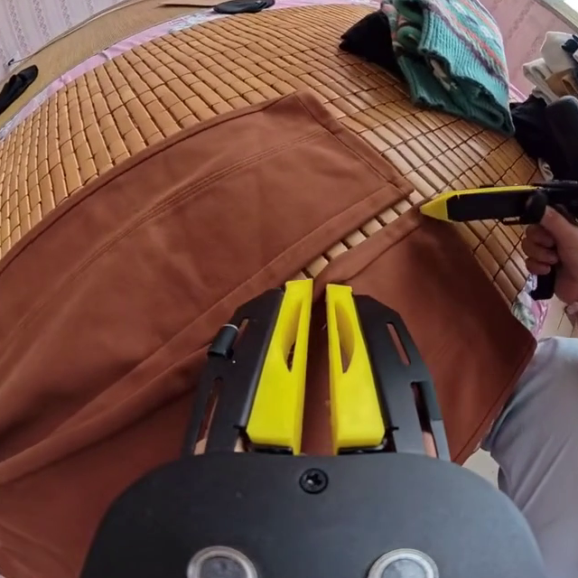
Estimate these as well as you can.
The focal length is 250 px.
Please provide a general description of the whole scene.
A brown garment is spread out on a surface covered with a mat of small tan tiles, with a black and yellow gripper in the foreground. A second yellow-tipped gripper is held by a hand at the right. Other clothing, including a teal knitted item, lies toward the back against a pinkish wall.
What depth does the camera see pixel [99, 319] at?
Around 202 millimeters.
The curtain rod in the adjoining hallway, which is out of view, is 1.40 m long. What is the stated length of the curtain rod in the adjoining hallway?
1.40 m
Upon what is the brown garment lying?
A mat of small tan tiles.
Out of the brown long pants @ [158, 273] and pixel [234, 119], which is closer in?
Pretty sure it's the brown long pants @ [158, 273].
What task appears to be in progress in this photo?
Folding or arranging a garment.
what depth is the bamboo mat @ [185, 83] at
Somewhere near 307 millimeters.
